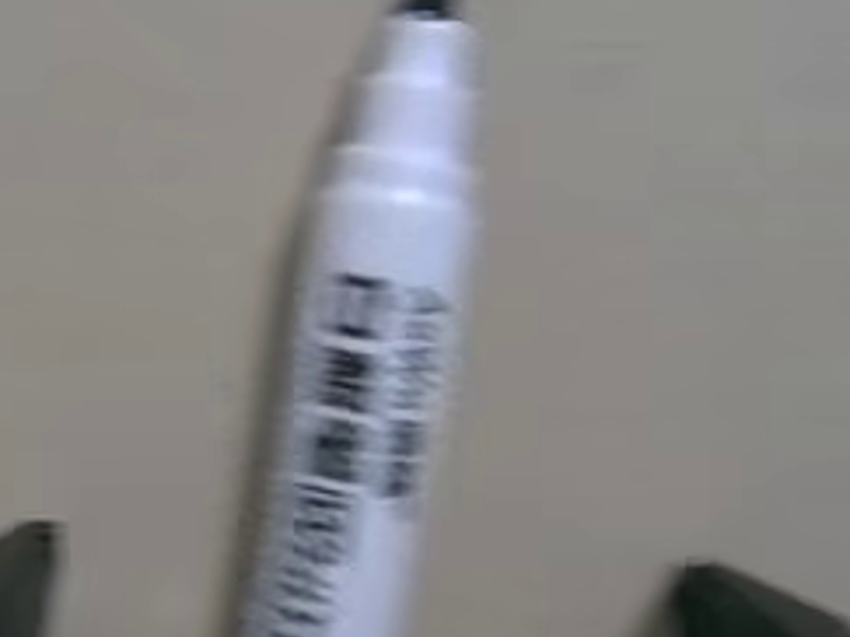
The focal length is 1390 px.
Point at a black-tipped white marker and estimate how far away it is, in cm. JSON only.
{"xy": [327, 621], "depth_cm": 13.7}
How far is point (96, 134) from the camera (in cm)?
13.4
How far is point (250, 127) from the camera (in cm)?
13.3
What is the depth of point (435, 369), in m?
0.133
